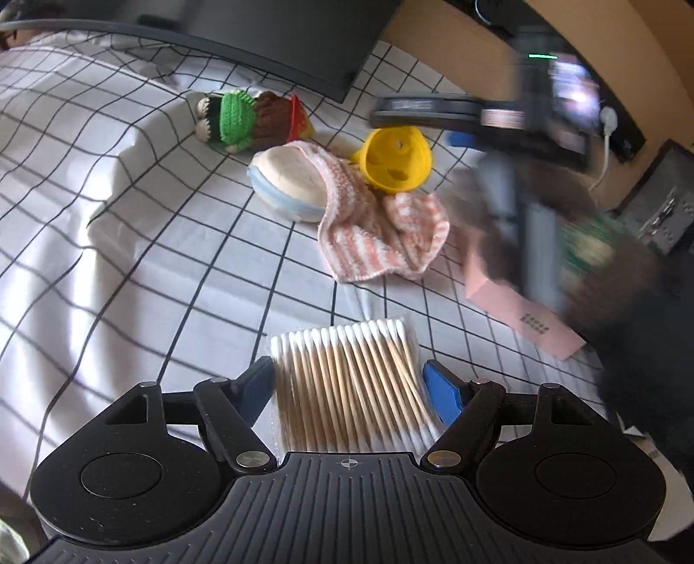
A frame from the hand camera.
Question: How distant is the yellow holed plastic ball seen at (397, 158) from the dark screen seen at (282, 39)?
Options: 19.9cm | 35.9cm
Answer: 19.9cm

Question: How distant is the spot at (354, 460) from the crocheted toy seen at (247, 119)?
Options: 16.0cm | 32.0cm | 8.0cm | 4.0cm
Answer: 32.0cm

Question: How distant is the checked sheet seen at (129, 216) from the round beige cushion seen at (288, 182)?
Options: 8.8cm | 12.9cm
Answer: 12.9cm

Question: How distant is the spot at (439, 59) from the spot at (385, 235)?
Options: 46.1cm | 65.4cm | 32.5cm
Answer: 32.5cm

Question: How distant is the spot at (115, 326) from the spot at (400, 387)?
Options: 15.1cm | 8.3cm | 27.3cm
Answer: 15.1cm

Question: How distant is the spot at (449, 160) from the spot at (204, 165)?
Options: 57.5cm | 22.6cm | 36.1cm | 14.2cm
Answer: 36.1cm

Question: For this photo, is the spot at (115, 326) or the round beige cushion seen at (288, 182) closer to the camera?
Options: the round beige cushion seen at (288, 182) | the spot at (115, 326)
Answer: the spot at (115, 326)

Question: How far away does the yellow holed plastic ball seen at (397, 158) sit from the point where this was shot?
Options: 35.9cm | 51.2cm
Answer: 35.9cm

